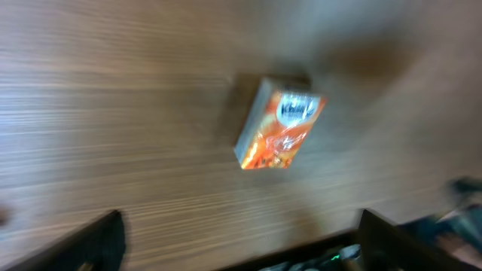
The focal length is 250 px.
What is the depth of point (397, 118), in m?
0.285
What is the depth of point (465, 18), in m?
0.213
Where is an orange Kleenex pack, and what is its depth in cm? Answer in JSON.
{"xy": [287, 108], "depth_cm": 17.5}
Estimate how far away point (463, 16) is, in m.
0.210
